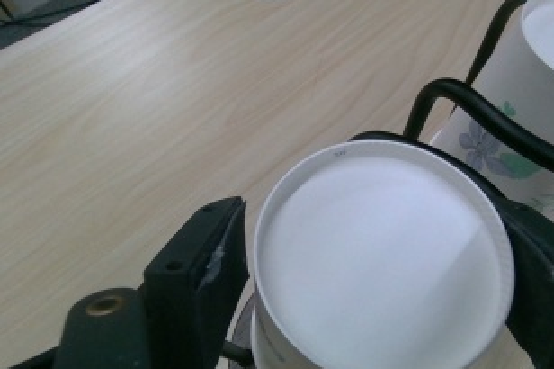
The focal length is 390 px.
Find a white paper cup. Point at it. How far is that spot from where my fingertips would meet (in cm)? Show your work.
Where the fingertips would meet: at (357, 224), depth: about 11.4 cm
White paper cup: at (384, 256), depth: about 7.8 cm
Forward = object depth - fingertip depth = 7.8 - 11.4 = -3.6 cm
Right of the fingertips: about 0.2 cm
Down from the fingertips: about 0.4 cm
Distance = sqrt(forward^2 + right^2 + down^2) = sqrt((-3.6)^2 + 0.2^2 + 0.4^2) = 3.6 cm
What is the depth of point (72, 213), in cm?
23.3
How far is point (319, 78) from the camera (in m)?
0.295
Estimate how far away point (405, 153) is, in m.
0.085
